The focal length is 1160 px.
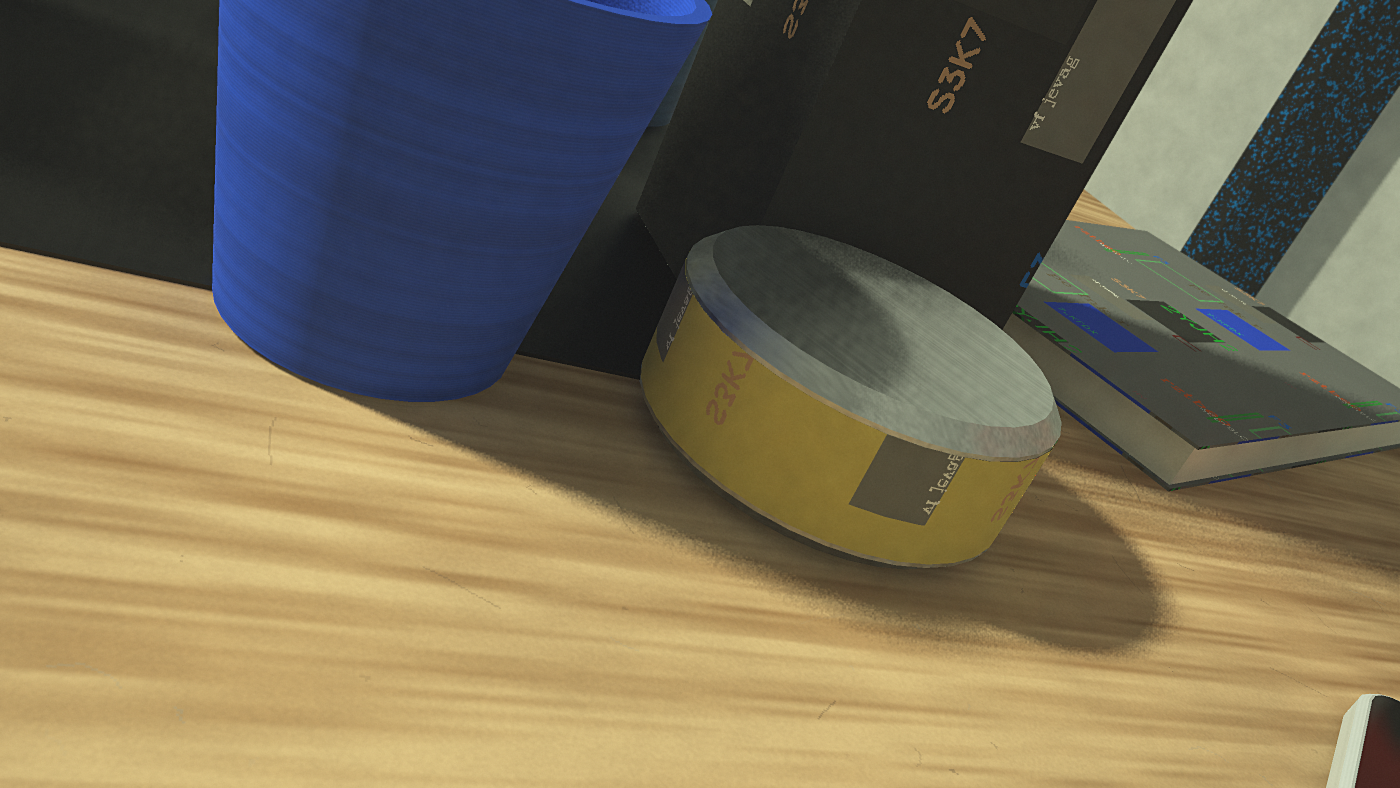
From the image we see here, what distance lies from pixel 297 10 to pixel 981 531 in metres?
0.152

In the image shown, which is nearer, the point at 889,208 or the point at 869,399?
the point at 869,399

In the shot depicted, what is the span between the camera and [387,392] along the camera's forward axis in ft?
0.683

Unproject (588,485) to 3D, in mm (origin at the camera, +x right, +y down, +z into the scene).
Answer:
(-20, 17, 213)

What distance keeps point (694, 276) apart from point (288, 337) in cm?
7.7

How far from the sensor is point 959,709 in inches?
7.83

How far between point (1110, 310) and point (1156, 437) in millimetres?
85

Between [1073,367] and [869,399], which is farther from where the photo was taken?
[1073,367]

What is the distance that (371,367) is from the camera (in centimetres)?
20.4

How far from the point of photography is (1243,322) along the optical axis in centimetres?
46.2

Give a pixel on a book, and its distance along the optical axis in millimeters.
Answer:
[1190,364], 380 millimeters

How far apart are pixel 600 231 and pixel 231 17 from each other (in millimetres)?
145

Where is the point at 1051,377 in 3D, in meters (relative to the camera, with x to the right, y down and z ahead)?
(0.105, -0.005, 0.348)

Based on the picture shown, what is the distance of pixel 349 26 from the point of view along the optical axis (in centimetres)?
16.8

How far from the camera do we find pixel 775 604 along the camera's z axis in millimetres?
204

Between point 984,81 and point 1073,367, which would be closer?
point 984,81

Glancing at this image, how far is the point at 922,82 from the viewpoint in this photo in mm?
263

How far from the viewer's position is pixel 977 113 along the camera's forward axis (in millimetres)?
272
